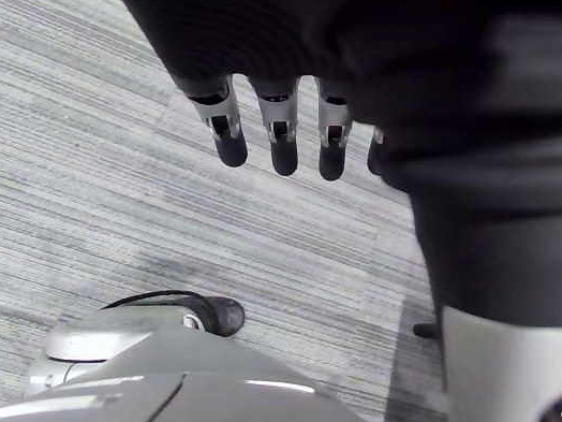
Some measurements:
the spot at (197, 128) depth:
0.629 m
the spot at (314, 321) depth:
0.583 m
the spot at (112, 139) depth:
0.591 m
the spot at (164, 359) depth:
0.161 m
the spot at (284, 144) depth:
0.155 m
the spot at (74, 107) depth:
0.591 m
